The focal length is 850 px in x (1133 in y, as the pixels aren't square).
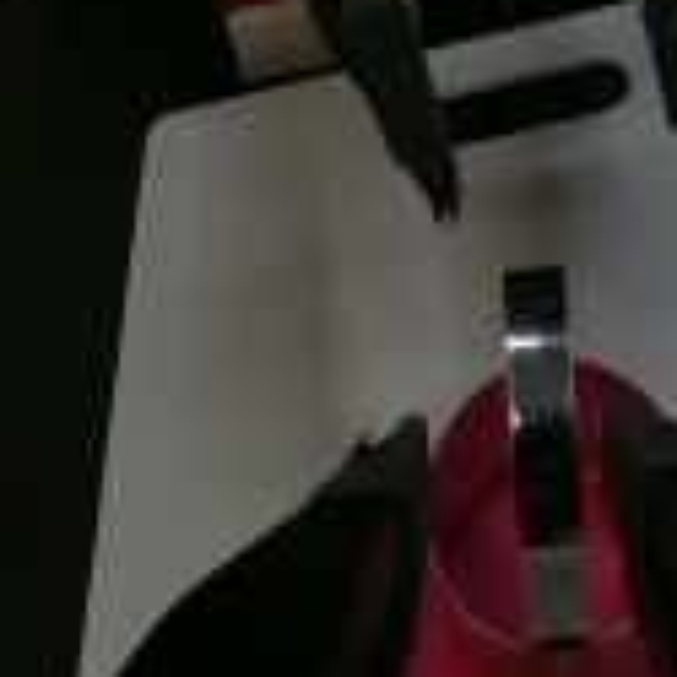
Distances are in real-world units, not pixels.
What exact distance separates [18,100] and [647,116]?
0.781 feet

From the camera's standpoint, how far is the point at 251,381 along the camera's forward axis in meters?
0.257

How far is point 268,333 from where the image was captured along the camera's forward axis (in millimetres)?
264

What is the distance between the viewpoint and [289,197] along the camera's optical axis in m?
0.290

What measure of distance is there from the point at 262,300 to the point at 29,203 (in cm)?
10.1

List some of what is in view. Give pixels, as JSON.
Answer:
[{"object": "cutter", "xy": [549, 517]}]

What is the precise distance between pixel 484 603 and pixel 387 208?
0.360 feet

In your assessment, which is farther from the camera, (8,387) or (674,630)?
(8,387)

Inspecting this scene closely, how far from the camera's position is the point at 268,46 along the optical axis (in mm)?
318

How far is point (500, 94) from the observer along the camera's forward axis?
29.1cm

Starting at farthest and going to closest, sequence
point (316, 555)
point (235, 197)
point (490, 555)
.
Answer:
point (235, 197), point (490, 555), point (316, 555)

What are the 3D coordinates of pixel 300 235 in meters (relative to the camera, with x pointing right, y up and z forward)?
(-0.011, 0.025, 0.281)

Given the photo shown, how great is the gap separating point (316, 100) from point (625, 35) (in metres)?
0.112

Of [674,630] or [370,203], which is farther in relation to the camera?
[370,203]

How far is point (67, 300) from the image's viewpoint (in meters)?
0.290

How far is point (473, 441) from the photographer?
0.218 m

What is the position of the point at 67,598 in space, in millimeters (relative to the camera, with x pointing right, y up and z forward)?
(-70, -52, 236)

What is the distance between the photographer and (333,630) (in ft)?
0.275
